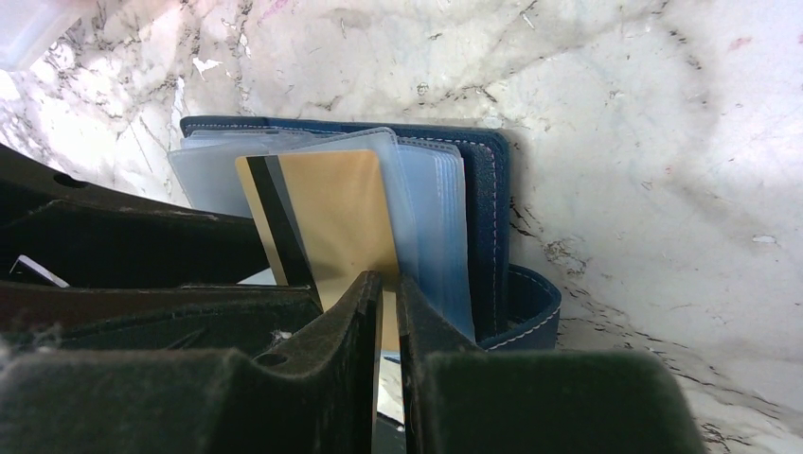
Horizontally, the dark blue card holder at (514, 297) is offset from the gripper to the right.
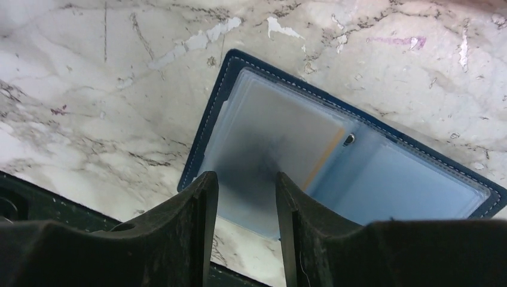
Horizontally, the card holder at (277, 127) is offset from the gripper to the right.
